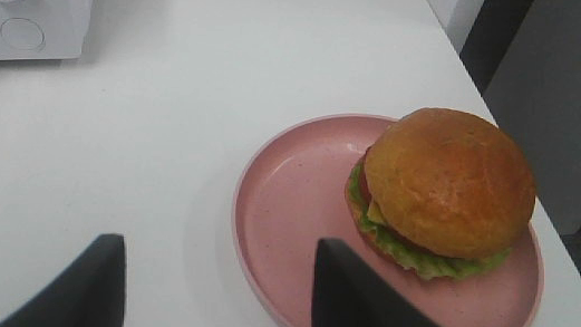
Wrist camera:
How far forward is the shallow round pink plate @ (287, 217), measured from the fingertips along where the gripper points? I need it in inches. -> 10.1 inches.
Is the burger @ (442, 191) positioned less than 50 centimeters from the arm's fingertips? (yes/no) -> Yes.
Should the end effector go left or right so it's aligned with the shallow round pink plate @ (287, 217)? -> Right.
